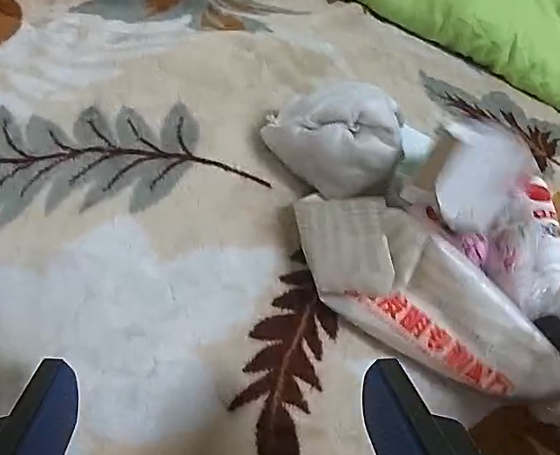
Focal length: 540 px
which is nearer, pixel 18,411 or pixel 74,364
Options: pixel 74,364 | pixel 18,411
pixel 18,411
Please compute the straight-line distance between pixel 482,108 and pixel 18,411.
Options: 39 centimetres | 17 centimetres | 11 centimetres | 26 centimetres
39 centimetres
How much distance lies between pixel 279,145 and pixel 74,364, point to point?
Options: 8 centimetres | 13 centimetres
13 centimetres
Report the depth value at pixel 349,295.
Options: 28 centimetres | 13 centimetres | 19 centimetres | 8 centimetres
19 centimetres
